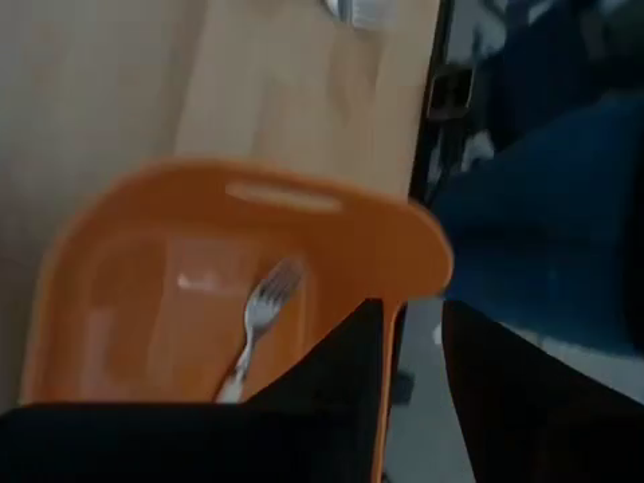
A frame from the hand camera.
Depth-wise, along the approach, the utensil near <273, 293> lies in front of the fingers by 18 centimeters.
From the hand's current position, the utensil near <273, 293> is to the left.
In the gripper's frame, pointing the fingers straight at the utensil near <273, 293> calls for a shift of 8 centimeters left and 8 centimeters down.
